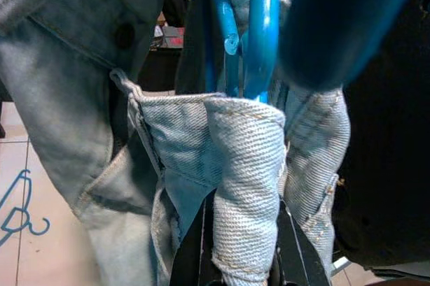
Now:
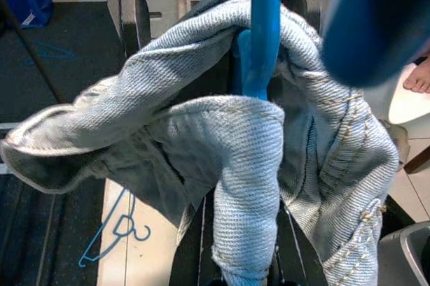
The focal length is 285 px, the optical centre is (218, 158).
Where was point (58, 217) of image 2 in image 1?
out of view
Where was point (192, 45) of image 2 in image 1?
out of view
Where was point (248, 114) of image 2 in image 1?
moved
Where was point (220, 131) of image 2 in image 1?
moved
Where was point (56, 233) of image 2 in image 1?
out of view
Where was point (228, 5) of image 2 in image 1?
out of view
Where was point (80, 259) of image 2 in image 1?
out of view
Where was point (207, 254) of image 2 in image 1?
on the gripper
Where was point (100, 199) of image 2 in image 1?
out of view
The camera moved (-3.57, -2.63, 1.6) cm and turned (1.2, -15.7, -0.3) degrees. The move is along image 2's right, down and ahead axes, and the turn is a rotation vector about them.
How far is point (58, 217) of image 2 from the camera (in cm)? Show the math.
Match in image 1: out of view, so can't triangulate
Depth: about 92.4 cm
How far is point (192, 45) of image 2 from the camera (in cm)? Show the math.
Match in image 1: out of view, so can't triangulate
Depth: about 7.7 cm
